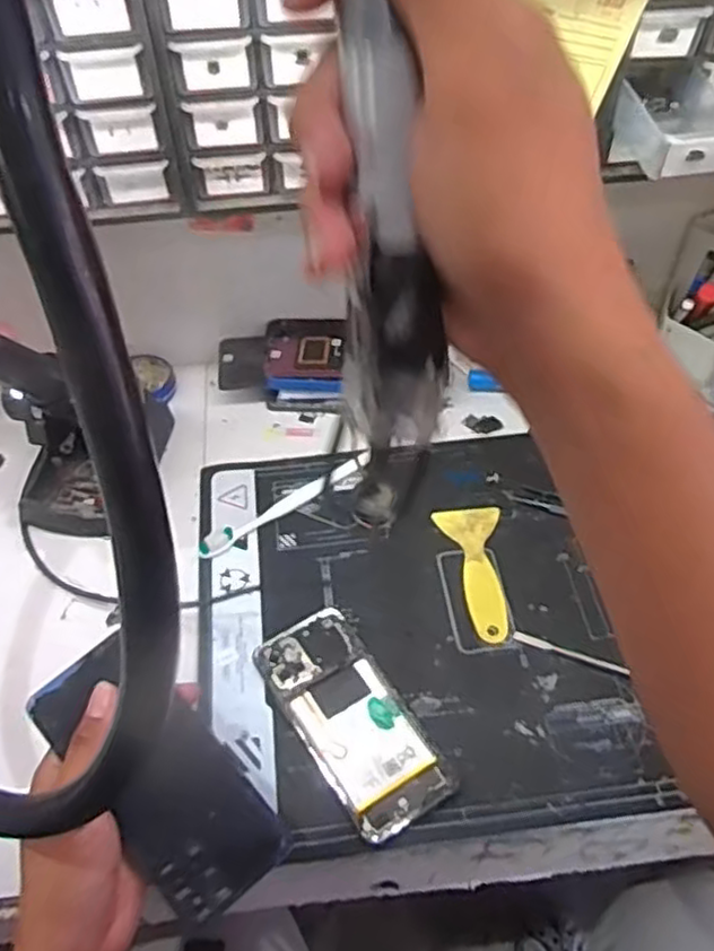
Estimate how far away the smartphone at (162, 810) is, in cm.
43.4
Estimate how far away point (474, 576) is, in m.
0.61
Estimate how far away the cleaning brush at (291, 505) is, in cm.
66.1
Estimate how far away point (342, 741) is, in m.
0.53
